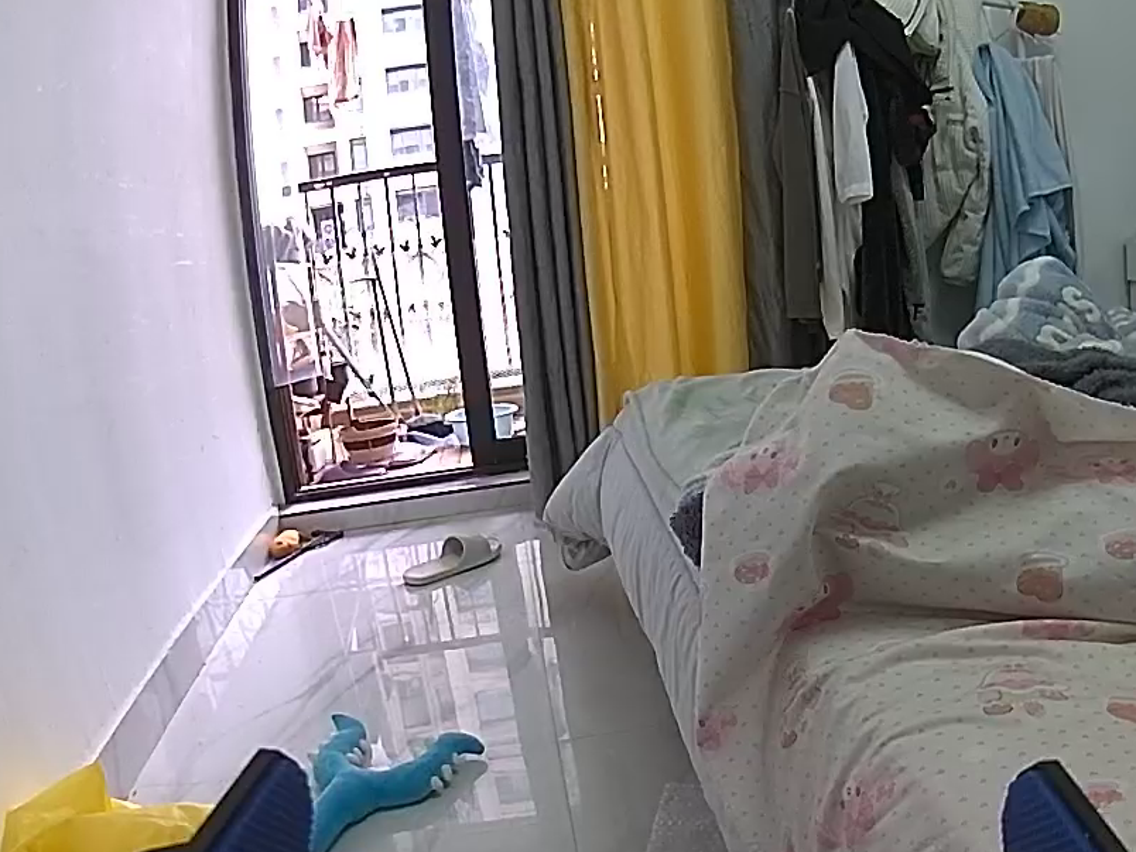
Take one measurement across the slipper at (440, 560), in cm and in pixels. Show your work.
Real size ≈ 23.1 cm
Edges: (403, 574), (496, 540)
Size in the image = √((496 − 403)² + (574 − 540)²) = 99 px
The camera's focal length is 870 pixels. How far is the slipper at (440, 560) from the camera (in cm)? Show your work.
Distance from the camera = focal length × real size ÷ size in the image = 870 × 23.1 ÷ 99 = 203.0 cm
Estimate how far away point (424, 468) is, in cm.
263.3
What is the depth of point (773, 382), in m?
1.382
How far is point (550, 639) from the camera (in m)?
1.569
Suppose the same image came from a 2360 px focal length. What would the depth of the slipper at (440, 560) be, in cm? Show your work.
Distance from the camera = focal length × real size ÷ size in the image = 2360 × 23.1 ÷ 99 = 550.7 cm
